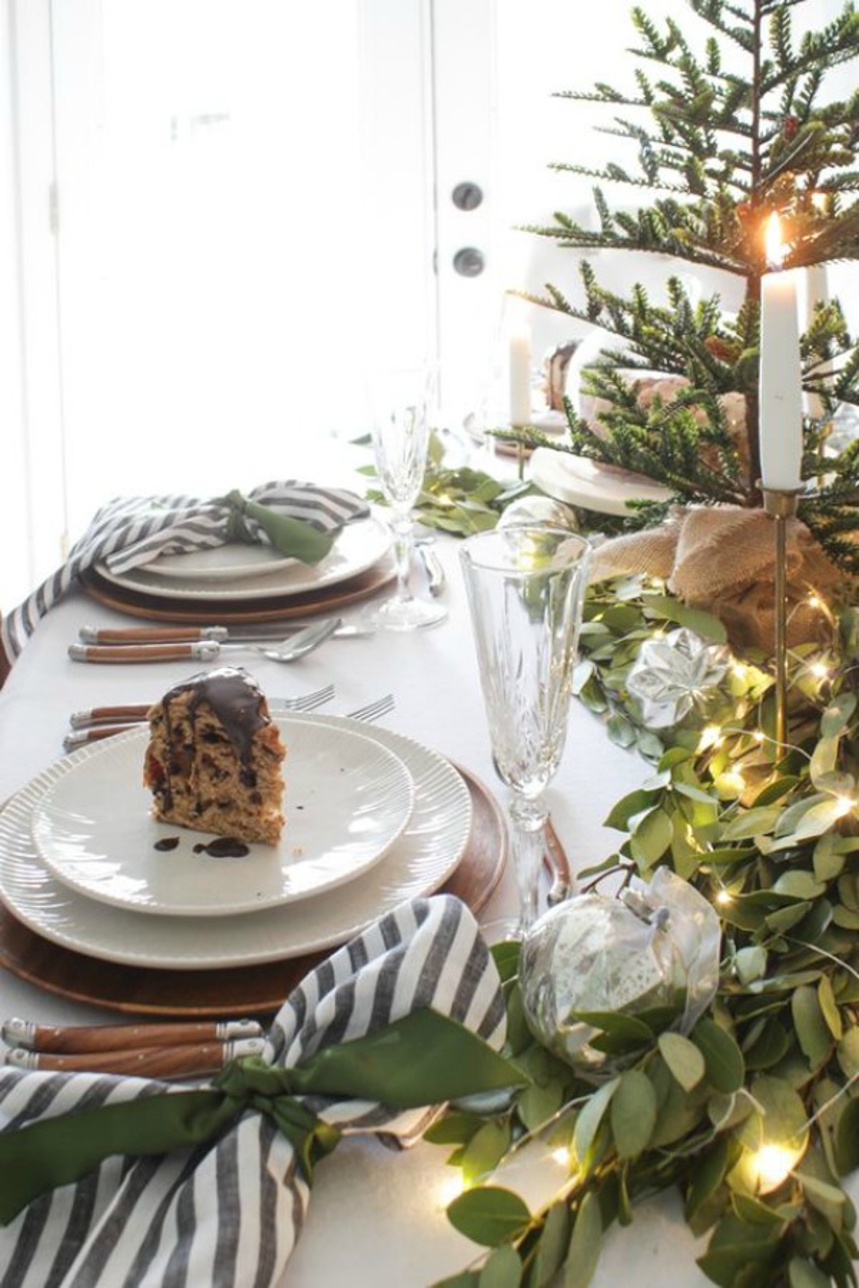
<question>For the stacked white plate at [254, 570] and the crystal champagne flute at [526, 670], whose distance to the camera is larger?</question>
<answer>The stacked white plate is the more distant one.</answer>
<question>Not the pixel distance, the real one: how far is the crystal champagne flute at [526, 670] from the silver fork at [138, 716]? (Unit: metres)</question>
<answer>It comes to 0.42m.</answer>
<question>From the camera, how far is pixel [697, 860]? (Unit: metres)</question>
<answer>Approximately 1.39m.</answer>
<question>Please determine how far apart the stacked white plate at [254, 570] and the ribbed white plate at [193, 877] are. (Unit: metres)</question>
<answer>0.52m or so.</answer>
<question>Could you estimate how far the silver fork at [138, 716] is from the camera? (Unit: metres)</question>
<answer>It's about 1.67m away.</answer>
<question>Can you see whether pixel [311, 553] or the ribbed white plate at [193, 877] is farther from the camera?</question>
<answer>It would be pixel [311, 553].</answer>
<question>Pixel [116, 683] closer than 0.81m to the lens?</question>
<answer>No.</answer>
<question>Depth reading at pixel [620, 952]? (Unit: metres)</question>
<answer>Roughly 1.25m.</answer>
